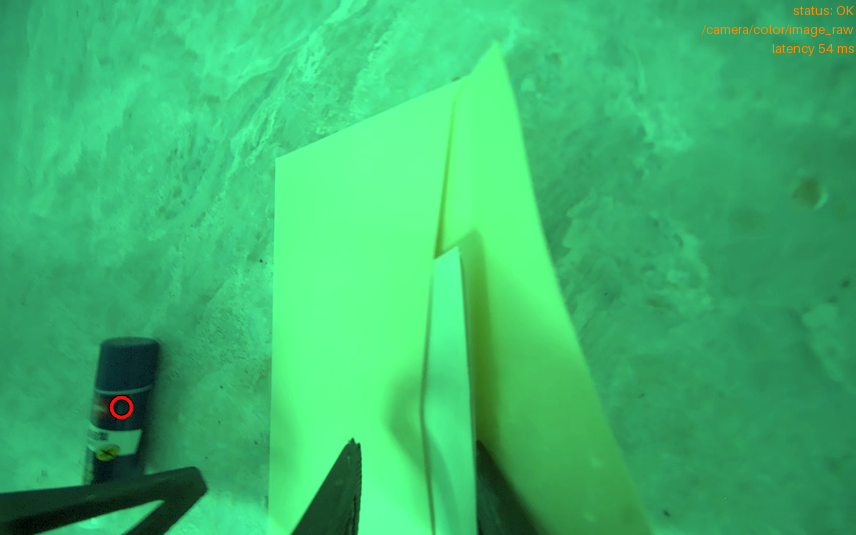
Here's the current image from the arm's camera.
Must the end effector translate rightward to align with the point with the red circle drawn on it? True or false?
False
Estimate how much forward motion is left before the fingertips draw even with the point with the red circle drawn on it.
2.5 inches
